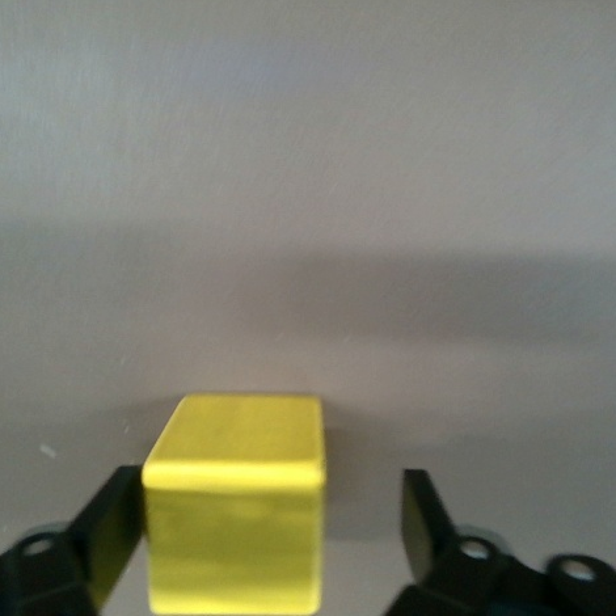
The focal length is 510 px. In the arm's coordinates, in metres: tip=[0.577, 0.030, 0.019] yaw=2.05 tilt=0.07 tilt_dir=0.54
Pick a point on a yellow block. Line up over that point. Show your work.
Yellow block: at (236, 500)
Going straight down, the gripper lands at: (276, 488)
Offset right in the picture: about -0.009 m
Offset up in the picture: about 0.013 m, ignoring height (the point only appears below the landing spot because of the viewpoint)
Picture right, in the arm's axes = (cos(yaw), sin(yaw)) = (cos(2.05), sin(2.05)) = (-0.461, 0.887)
Picture up, in the arm's axes = (-sin(yaw), cos(yaw)) = (-0.887, -0.461)
Move = offset right * picture right + offset up * picture up = -0.009 * (-0.461, 0.887) + 0.013 * (-0.887, -0.461) = (-0.007, -0.014) m
Goal = tip + move = (0.577, 0.030) + (-0.007, -0.014) = (0.570, 0.016) m
Length of the move = sqrt((-0.007)^2 + (-0.014)^2) = 0.016 m
Lined up before moving (within 0.02 m)? 0.016 < 0.02, so yes
